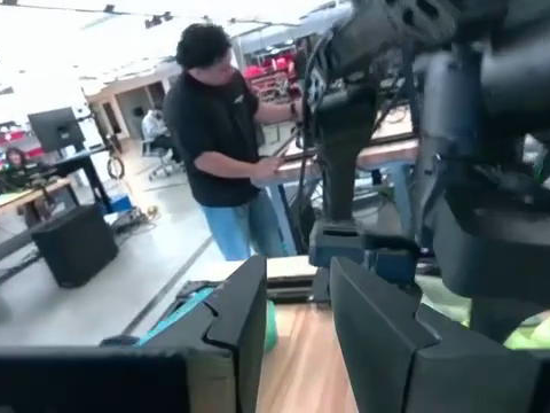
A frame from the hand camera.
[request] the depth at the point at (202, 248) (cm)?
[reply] 354.6 centimetres or so.
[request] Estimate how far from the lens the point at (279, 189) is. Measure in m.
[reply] The depth is 1.847 metres.
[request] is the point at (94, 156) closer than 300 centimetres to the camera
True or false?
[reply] false
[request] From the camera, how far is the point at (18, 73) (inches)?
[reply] Its depth is about 175.0 inches.
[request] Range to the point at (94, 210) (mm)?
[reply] 3687 millimetres.
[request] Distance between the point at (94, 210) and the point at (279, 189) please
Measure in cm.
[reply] The distance is about 259.6 centimetres.
